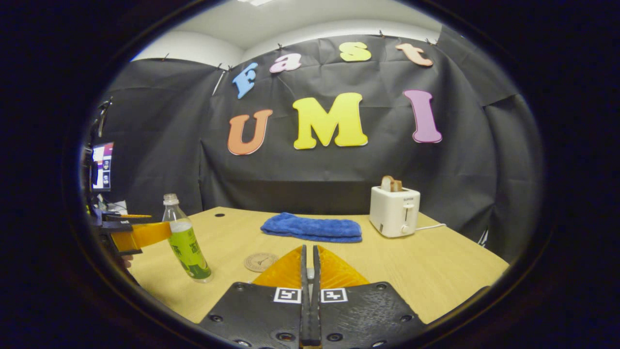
* **front-most of the surface at x=392, y=165, the surface at x=315, y=203:** the surface at x=392, y=165
* **lens-to-surface at x=344, y=228 distance:** 0.468 m
* **the surface at x=244, y=98 range from camera:** 0.855 m
